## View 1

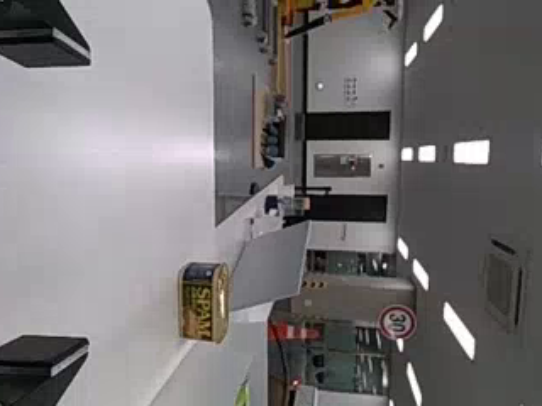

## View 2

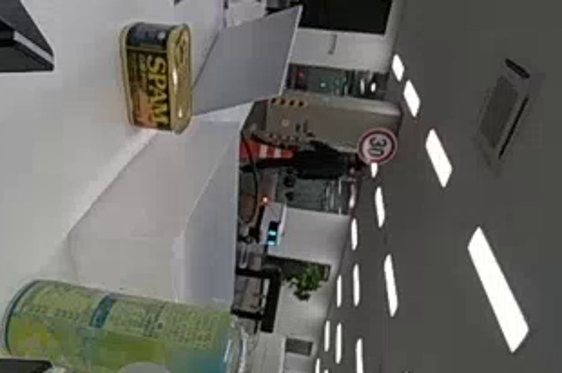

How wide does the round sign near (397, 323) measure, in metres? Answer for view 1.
0.5 m
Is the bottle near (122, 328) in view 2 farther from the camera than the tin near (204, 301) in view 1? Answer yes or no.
No
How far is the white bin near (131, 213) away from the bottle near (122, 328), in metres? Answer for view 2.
0.1 m
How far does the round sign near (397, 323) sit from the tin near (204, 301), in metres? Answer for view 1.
4.8 m
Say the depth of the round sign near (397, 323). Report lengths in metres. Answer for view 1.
4.7 m
